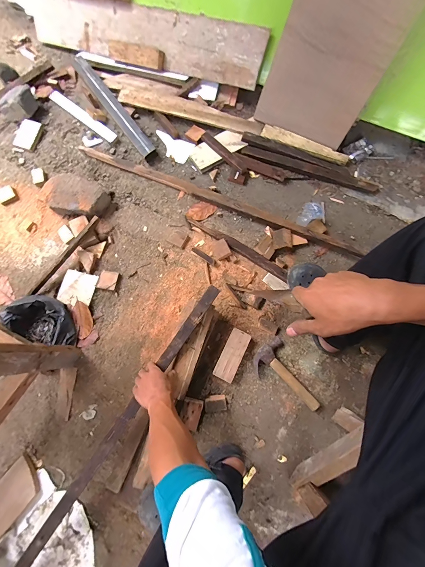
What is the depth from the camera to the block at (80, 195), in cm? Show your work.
Edges: (43, 186), (107, 209)
Actual size across the view ≈ 23.3 cm
Apparent size = sqrt((107 - 43)^2 + (209 - 186)^2) = 68 px
Focal length ≈ 260 px
Distance from the camera = focal length * actual size / apparent size = 260 * 23.3 / 68 = 89.1 cm
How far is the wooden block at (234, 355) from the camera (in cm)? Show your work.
Edges: (243, 332), (221, 379)
Actual size across the view ≈ 15.6 cm
Apparent size = sqrt((243 - 221)^2 + (379 - 332)^2) = 52 px
Distance from the camera = focal length * actual size / apparent size = 260 * 15.6 / 52 = 78.0 cm
